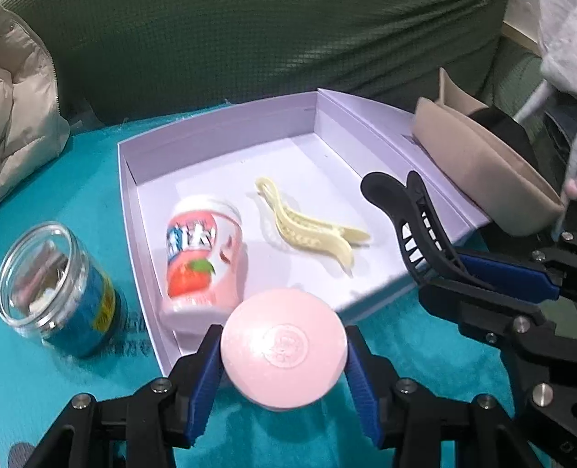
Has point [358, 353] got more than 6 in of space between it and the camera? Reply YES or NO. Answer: NO
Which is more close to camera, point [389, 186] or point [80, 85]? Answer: point [389, 186]
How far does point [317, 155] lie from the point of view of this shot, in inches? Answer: 11.9
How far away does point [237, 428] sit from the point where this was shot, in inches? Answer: 5.6
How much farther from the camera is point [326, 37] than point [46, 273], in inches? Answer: 6.9
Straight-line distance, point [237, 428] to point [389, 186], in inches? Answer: 6.5
